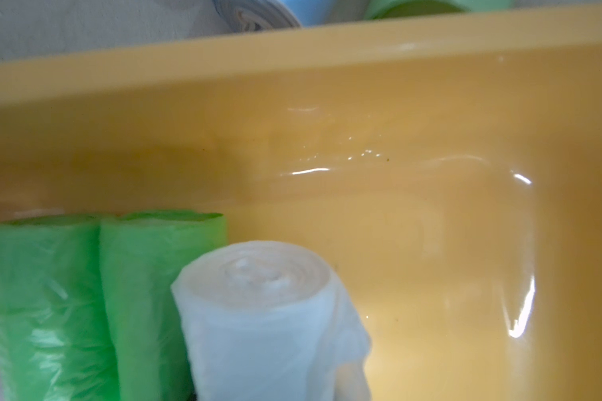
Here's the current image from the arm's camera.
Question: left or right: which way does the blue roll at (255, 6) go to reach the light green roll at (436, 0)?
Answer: right

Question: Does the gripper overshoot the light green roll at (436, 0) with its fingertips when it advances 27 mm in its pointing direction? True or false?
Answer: false

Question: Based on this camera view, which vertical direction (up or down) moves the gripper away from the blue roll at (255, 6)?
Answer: down

